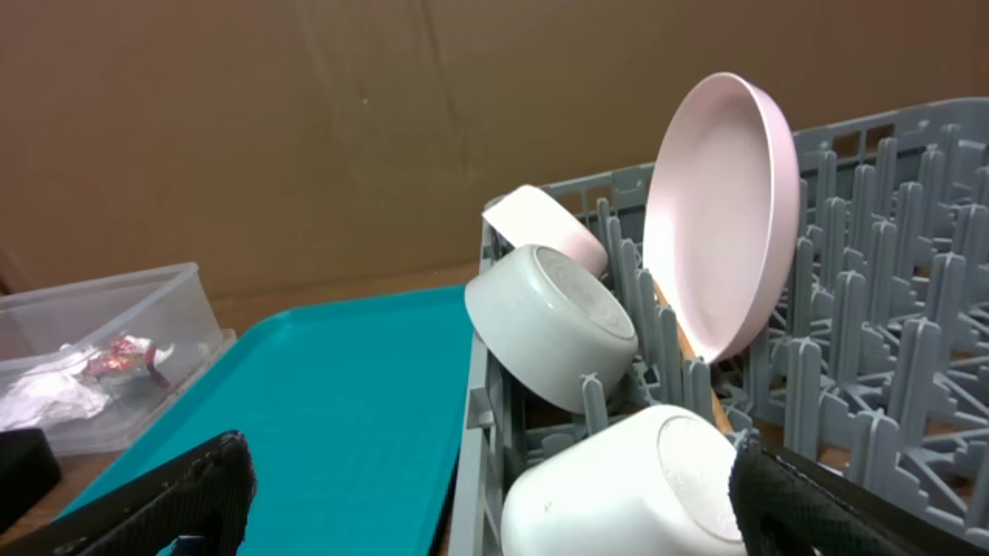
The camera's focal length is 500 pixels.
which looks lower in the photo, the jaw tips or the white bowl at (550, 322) the jaw tips
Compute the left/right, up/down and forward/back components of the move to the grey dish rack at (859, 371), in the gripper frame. 23.2cm right; 11.4cm down; 19.0cm forward
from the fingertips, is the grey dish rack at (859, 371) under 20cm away no
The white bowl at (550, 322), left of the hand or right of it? right
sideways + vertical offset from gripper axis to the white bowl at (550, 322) 3.2cm right; 6.4cm down
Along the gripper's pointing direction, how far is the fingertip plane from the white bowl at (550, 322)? 16.5cm
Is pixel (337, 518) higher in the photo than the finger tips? no
